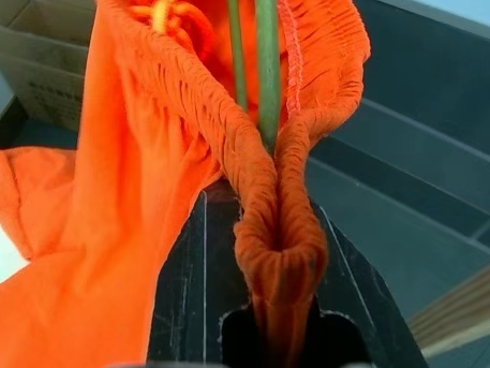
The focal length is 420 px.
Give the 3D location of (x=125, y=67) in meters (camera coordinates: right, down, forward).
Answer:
(-0.031, -0.031, 0.110)

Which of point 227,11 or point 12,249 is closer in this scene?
point 227,11

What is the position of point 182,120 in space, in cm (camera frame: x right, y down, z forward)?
(-1.5, -1.6, 10.5)

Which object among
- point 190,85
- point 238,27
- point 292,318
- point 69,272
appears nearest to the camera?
point 292,318

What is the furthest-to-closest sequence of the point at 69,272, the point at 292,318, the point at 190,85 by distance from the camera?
the point at 69,272, the point at 190,85, the point at 292,318

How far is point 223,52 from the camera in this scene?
5.14 inches

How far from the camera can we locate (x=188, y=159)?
10.5 cm

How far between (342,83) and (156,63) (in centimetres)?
5.2

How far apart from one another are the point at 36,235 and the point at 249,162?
11.96 inches

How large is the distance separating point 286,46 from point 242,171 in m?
0.065

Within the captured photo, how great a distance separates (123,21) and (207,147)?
0.036 metres

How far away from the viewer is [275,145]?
0.080 meters

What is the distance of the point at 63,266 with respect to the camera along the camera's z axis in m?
0.253

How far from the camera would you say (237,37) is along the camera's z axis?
0.127m

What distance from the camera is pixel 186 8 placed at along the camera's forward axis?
0.376 ft

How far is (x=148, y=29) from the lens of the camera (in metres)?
0.097

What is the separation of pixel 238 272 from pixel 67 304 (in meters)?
0.217

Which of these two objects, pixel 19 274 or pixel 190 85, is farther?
pixel 19 274

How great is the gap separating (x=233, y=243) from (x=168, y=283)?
12mm

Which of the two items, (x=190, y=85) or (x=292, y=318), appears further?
(x=190, y=85)

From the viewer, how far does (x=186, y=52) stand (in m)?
0.091

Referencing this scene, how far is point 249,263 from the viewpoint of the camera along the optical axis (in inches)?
2.43

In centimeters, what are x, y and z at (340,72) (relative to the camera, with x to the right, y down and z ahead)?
(2.7, -3.1, 11.9)
